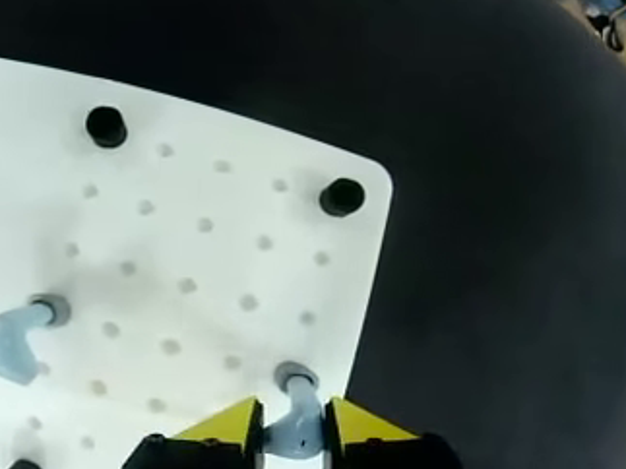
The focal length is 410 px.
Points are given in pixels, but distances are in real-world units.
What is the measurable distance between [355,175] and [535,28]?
172 millimetres

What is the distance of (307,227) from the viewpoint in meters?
0.138

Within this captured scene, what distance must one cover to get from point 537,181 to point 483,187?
3.8 centimetres

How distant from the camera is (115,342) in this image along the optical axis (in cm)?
11.5

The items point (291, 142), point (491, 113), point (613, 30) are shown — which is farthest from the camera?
point (613, 30)

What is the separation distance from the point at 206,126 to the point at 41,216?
6.4cm

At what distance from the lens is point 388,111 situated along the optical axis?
0.159 m

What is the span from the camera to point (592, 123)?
8.06 inches

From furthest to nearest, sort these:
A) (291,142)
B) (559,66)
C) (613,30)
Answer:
(613,30), (559,66), (291,142)

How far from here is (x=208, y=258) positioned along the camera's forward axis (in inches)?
5.03

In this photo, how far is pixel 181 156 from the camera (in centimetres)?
12.9

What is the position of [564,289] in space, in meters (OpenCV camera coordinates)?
(0.126, 0.026, 0.176)

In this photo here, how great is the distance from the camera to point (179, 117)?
5.16 inches

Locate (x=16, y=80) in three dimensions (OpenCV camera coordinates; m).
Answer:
(-0.109, -0.059, 0.115)

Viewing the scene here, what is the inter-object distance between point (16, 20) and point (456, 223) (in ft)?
0.672

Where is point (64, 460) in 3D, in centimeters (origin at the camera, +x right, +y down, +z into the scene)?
(-8.3, 7.5, 10.4)

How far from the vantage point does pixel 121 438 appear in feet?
0.364

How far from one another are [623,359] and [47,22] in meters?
0.344

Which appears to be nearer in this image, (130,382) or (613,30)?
(130,382)

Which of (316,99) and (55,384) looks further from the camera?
(316,99)

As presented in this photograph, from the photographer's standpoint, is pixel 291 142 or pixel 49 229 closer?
pixel 49 229

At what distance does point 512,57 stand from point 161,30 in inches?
6.87

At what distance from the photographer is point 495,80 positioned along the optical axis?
0.181 meters
